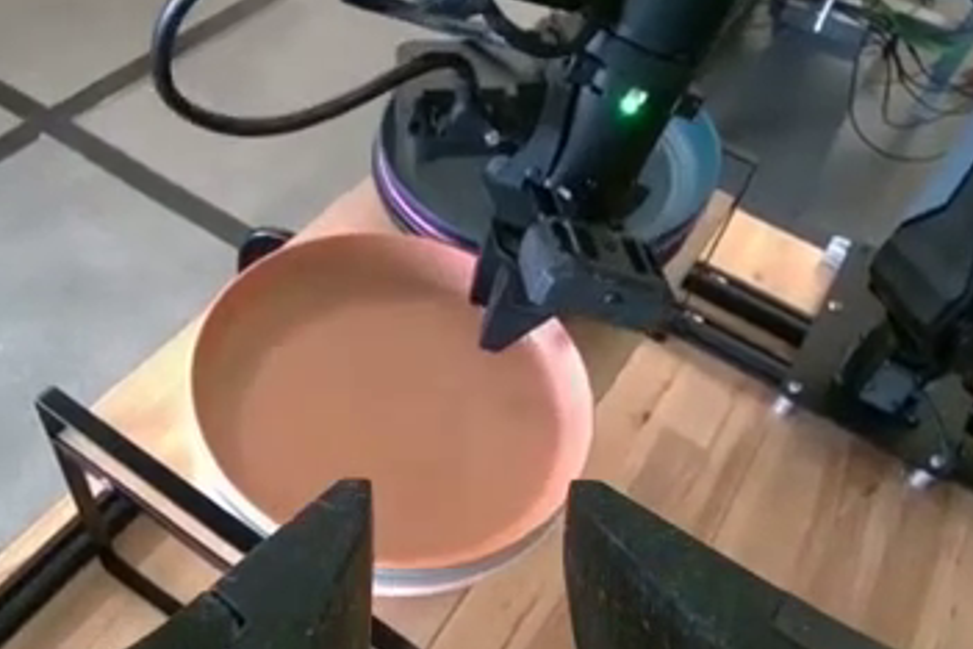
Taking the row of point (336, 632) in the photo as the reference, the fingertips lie above it.
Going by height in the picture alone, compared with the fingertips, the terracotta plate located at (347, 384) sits higher.
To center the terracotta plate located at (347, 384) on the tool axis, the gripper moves 1.4 inches left and 4.0 inches down.
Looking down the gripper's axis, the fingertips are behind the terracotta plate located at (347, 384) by 12.2 inches.
